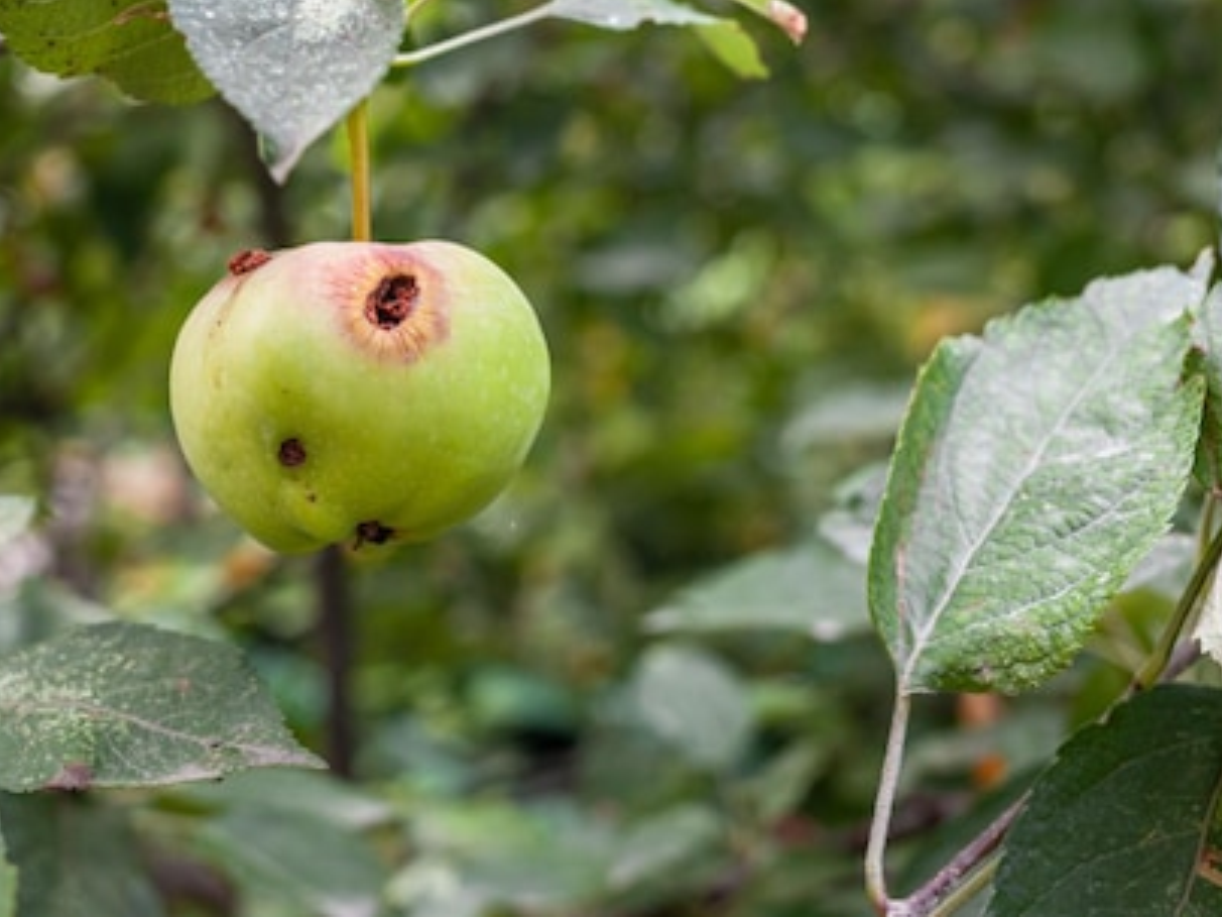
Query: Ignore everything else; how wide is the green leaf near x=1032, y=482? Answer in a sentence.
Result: From the image, the width of the green leaf near x=1032, y=482 is estimated at 4.4 centimeters.
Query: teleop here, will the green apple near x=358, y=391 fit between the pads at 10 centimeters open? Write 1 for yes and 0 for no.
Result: 1
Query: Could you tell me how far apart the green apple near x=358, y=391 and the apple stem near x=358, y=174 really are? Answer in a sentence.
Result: The 3D distance between the green apple near x=358, y=391 and the apple stem near x=358, y=174 comes to 4.7 centimeters.
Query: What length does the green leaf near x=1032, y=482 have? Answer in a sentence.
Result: Measured end to end, the green leaf near x=1032, y=482 is approximately 7.8 centimeters.
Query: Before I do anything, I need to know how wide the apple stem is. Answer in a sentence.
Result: The apple stem is approximately 0.3 centimeters in width.
